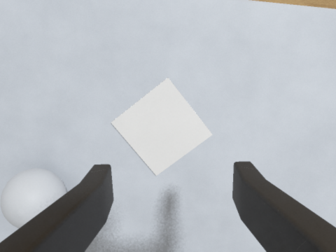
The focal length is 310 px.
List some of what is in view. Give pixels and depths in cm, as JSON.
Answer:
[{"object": "tile", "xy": [162, 126], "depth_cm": 29.9}, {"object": "ball", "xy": [29, 194], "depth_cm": 26.6}]

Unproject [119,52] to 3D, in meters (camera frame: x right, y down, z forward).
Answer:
(-0.045, -0.068, 0.284)

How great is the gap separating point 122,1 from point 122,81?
0.230 ft

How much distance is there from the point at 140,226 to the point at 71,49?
0.628 ft

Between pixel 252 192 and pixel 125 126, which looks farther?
pixel 125 126

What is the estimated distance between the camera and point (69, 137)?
30.6 cm

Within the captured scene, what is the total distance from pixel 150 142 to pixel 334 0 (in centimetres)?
80.4

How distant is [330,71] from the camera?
0.935ft

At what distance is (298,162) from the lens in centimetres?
30.8

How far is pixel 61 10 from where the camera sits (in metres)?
0.276

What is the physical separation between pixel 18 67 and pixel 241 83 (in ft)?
0.683

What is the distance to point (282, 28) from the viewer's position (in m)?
0.276

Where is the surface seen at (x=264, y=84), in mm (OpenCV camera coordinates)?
(91, -39, 289)

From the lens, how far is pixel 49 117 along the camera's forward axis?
0.301 m

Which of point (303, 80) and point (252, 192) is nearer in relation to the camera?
point (252, 192)

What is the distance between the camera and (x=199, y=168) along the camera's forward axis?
0.311 m

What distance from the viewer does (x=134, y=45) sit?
283 mm
